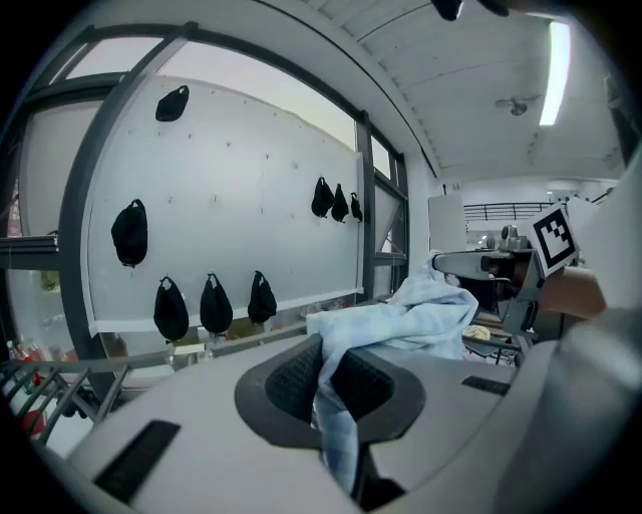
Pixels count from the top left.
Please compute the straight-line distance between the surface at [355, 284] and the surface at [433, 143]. ~2.44 meters.
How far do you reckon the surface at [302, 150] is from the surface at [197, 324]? ~1.09 meters.
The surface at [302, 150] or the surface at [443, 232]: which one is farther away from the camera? The surface at [443, 232].
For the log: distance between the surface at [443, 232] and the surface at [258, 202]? ~1.84 meters.
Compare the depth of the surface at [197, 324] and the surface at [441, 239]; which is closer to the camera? The surface at [197, 324].
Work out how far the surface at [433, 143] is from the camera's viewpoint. ~1.64 meters.
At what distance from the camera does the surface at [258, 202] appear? ~0.68 meters.
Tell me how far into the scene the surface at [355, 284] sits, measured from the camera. ~1.21 meters.
